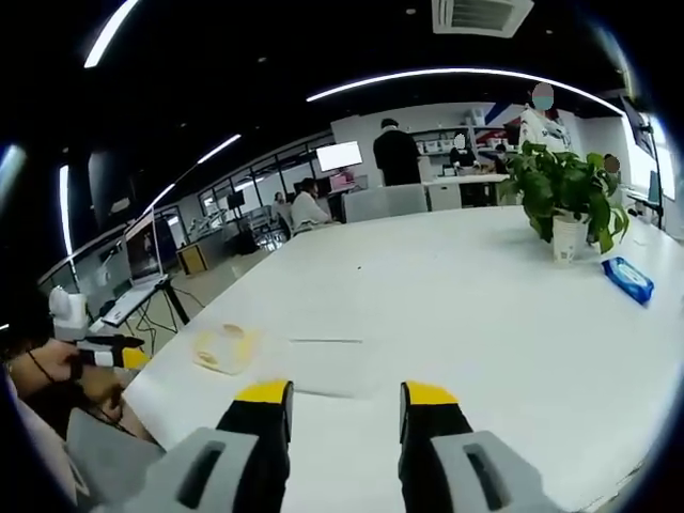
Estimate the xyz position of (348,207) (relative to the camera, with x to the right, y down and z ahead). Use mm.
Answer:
(27, -365, 1199)

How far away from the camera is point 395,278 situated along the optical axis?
514mm

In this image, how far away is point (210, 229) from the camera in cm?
502.4

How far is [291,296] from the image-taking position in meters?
0.565

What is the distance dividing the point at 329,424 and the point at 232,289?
65.4 cm

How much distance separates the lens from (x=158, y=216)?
458.0cm

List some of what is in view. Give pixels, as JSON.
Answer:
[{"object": "potted plant", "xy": [566, 204]}, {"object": "blue packet", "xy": [628, 280]}]

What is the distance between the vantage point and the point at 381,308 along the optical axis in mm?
423

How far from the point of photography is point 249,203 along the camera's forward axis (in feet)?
18.398

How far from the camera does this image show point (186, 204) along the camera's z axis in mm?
5355

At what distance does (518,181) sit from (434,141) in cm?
470.7

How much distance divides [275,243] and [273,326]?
4.645 m

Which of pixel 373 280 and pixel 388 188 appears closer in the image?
pixel 373 280

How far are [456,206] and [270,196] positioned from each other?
4813 mm

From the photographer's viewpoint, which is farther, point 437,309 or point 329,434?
point 437,309

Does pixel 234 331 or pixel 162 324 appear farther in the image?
pixel 162 324

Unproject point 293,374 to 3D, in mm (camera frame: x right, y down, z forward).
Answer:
(-78, 154, 316)

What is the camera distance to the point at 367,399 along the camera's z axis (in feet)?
0.816
